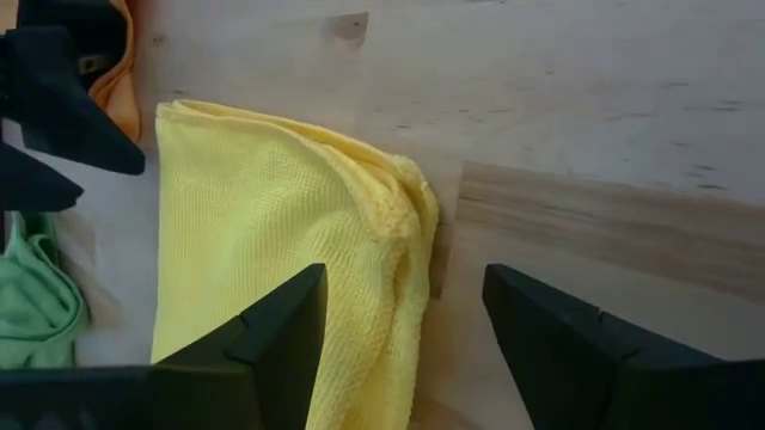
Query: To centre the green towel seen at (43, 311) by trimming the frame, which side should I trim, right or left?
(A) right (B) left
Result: A
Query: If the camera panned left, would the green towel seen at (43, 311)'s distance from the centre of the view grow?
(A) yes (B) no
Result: B
